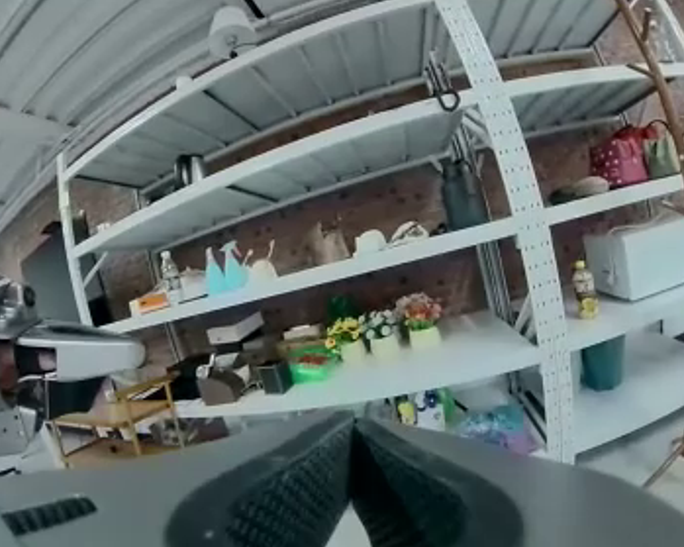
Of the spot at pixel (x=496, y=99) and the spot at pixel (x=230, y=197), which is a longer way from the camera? The spot at pixel (x=230, y=197)
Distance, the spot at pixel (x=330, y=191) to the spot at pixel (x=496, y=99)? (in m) 0.94 metres
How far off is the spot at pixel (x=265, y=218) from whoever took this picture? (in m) 1.66 metres
